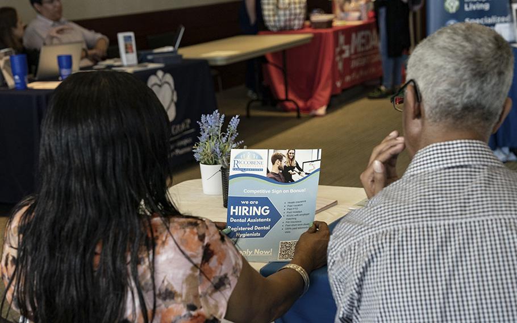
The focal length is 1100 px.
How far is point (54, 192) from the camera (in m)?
2.420
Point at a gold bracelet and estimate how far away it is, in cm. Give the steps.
Position in the image: (301, 273)
Endpoints: (290, 263), (308, 286)
Apparent size = sqrt((308 - 290)^2 + (286 - 263)^2) = 29 px
Actual size ≈ 7.2 cm
Distance from the camera = focal length * actual size / apparent size = 1100 * 7.2 / 29 = 273.1 cm
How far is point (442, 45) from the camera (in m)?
2.379
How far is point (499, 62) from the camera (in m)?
2.380
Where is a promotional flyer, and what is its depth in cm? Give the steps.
Position in the image: (271, 200)
Endpoints: (256, 261), (284, 150)
Apparent size = sqrt((284 - 256)^2 + (261 - 150)^2) = 114 px
Actual size ≈ 30.3 cm
Distance from the camera = focal length * actual size / apparent size = 1100 * 30.3 / 114 = 292.4 cm
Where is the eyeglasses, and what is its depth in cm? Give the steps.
Position in the image: (400, 95)
Endpoints: (393, 106), (416, 83)
Apparent size = sqrt((416 - 393)^2 + (106 - 83)^2) = 33 px
Actual size ≈ 7.7 cm
Distance from the camera = focal length * actual size / apparent size = 1100 * 7.7 / 33 = 256.7 cm
